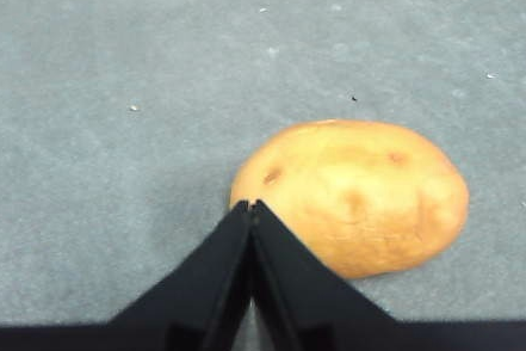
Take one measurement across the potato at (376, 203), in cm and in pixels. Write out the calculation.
Actual size ~ 7.9 cm
Endpoints: (270, 138), (447, 246)
Size in the image = sqrt((447 - 270)**2 + (246 - 138)**2) = 207 px
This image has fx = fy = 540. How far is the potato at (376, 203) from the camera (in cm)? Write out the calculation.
Depth = focal length * actual size / size in the image = 540 * 7.9 / 207 = 20.6 cm
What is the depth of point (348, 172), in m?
0.196
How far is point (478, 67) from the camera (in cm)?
34.5
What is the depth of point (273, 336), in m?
0.094
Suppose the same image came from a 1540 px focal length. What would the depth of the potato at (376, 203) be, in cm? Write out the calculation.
Depth = focal length * actual size / size in the image = 1540 * 7.9 / 207 = 58.8 cm
